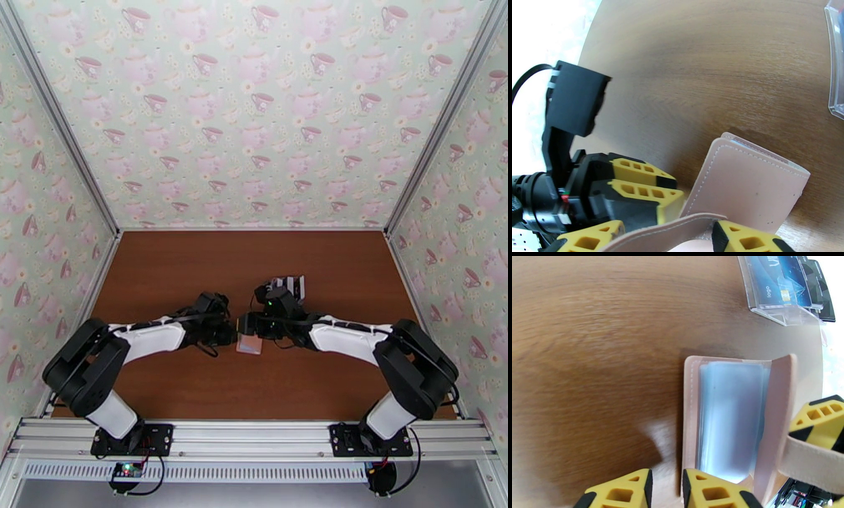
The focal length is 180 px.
Give me the in-plane correction for aiming the gripper at the card holder at pixel (732,417). Use cm.

right: 3.6 centimetres, up: 1.9 centimetres

Estimate how much forward motion is left before the fingertips draw level with the credit cards at pixel (786,281). Use cm.

roughly 8.1 centimetres

Left of the end effector or right of it, where's the credit cards at pixel (786,281)?

right

